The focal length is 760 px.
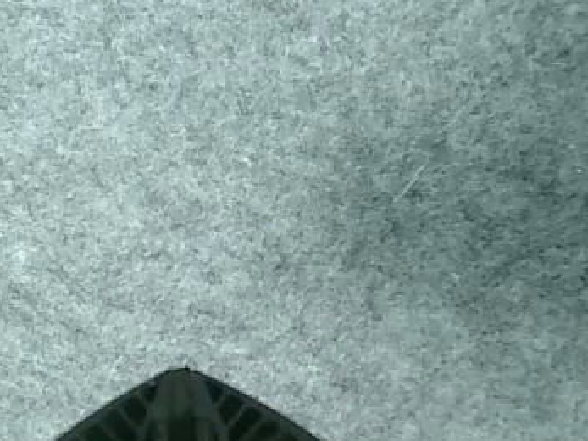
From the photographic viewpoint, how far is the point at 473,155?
174 mm

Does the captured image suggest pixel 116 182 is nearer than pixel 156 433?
No

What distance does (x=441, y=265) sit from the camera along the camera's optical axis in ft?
0.589

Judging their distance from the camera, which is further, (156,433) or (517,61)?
(517,61)

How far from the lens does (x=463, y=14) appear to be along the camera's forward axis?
16.7cm

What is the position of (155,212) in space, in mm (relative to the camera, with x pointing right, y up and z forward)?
(-32, 2, 177)

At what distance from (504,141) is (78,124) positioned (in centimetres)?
9.5

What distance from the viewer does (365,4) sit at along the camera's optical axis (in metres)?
0.166

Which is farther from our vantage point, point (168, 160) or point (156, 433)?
point (168, 160)

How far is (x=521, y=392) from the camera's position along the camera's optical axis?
186mm

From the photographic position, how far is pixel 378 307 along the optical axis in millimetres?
182

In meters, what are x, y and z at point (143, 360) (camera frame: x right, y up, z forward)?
(-0.037, -0.035, 0.186)

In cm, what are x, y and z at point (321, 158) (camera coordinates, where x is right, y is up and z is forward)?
(0.6, 1.4, 17.4)

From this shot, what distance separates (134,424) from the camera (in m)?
0.111

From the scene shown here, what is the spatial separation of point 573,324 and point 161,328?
0.318 ft

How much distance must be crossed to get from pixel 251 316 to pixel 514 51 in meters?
0.083

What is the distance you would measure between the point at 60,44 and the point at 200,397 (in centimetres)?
9.1

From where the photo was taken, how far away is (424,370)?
186 mm

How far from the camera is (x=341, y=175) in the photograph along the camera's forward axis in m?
0.175

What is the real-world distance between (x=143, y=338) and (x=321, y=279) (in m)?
0.046

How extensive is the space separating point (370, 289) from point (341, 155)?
32 millimetres
